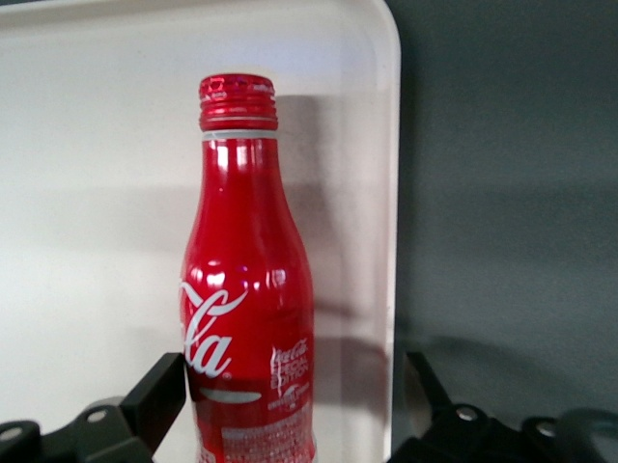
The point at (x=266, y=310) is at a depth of 12.5 centimetres.
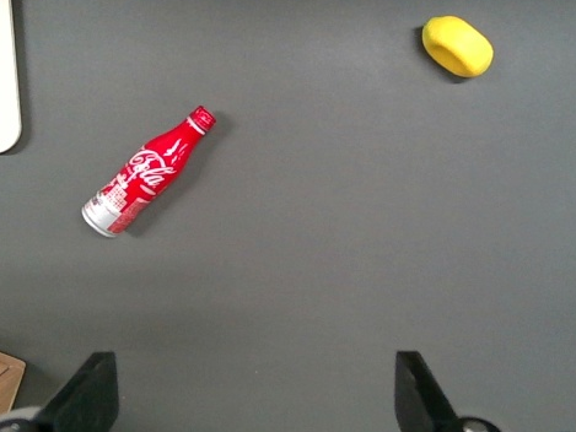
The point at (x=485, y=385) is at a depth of 63.1 centimetres.
